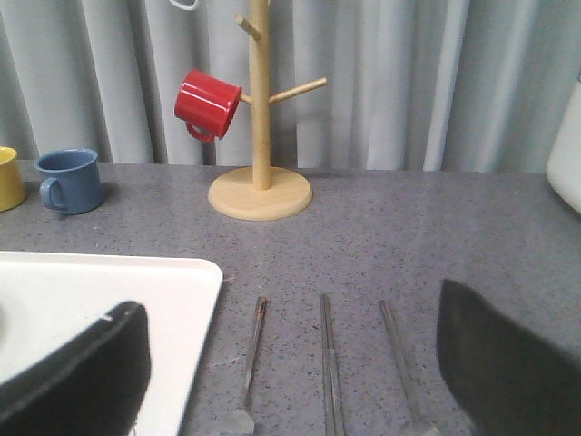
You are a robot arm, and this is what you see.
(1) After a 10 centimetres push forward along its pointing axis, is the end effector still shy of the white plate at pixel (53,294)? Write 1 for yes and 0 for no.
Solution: 1
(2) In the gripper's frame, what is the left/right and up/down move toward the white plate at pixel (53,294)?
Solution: Left: 24.2 centimetres, then down: 17.1 centimetres
